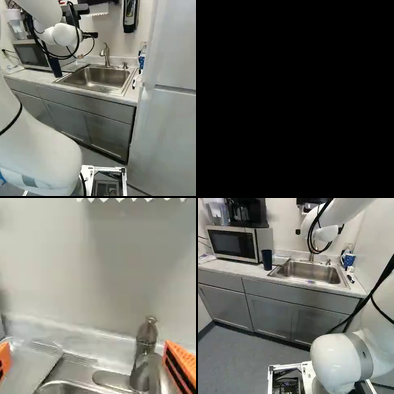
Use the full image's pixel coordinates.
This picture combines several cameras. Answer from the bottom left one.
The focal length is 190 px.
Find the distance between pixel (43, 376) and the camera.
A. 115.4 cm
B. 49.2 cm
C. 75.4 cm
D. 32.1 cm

B.

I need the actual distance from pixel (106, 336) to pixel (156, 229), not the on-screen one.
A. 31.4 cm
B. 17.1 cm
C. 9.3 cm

A.

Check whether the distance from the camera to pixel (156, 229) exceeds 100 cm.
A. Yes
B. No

B.

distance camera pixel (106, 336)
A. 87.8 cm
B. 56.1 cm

B.

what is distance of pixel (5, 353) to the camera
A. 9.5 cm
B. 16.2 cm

B.

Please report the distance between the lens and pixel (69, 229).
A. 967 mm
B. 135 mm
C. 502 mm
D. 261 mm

C.

